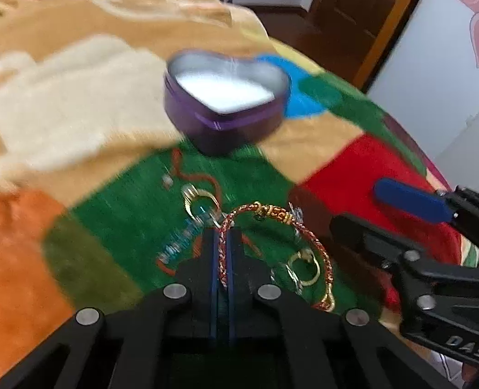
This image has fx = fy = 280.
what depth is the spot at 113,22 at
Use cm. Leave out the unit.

25.1

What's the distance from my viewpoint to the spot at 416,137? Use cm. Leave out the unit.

103.0

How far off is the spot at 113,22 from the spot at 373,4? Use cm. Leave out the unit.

180.8

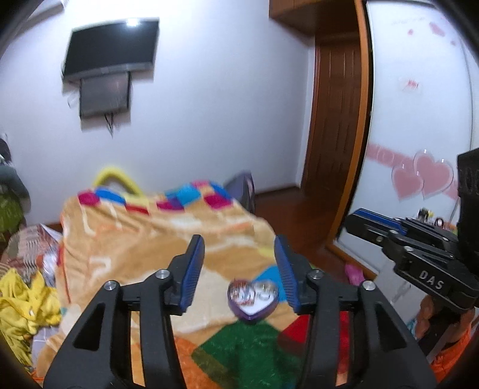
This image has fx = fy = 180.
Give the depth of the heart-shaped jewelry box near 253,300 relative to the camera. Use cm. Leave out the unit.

30.8

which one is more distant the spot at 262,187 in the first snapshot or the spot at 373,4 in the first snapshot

spot at 373,4 in the first snapshot

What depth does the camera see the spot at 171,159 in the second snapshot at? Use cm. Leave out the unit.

140.4

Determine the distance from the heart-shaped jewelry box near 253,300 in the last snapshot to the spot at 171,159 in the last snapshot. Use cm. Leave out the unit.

132.8

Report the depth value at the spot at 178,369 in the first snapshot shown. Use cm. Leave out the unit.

10.7

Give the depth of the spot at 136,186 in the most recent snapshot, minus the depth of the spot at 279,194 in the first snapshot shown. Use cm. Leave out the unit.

111.7

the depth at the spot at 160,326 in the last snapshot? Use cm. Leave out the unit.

4.9

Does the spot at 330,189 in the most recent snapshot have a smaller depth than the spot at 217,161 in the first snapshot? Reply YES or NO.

NO

